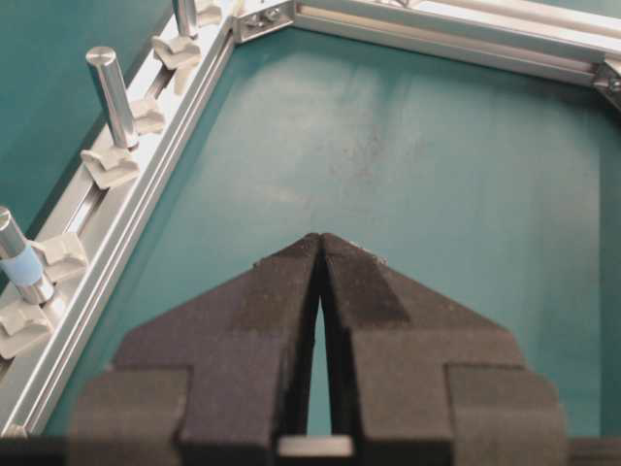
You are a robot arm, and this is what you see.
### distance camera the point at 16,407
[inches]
The point at 16,407 sits about 8.7in away.

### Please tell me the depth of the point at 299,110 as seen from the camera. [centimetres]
It's about 33.7cm away.

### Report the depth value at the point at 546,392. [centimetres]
7.0cm, roughly.

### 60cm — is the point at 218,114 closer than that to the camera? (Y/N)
Y

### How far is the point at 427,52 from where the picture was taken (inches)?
Somewhere near 14.3in.

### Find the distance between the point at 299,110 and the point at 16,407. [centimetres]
Roughly 20.1cm.

